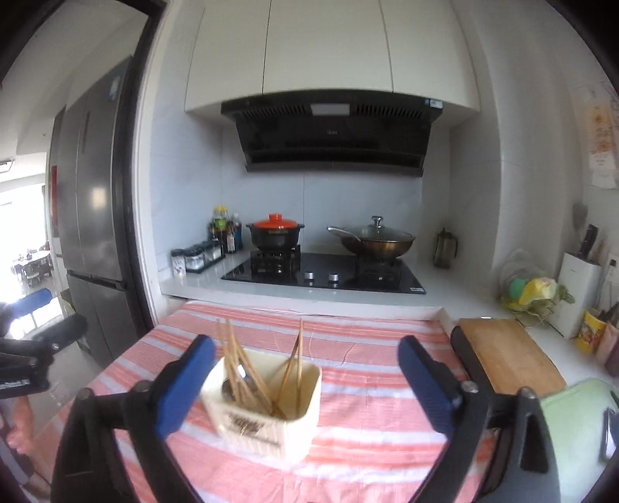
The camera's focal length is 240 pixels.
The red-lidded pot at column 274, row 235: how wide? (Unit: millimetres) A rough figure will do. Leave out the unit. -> 201
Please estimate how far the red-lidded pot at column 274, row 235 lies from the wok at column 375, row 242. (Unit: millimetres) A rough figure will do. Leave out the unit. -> 392
